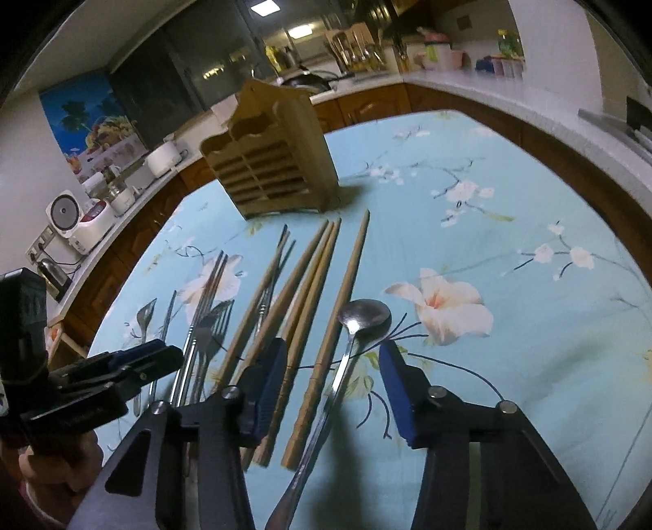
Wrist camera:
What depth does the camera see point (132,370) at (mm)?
119 mm
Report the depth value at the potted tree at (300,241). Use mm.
There isn't a potted tree in this view.
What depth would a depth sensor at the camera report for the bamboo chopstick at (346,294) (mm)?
189 mm
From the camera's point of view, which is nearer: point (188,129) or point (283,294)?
point (283,294)
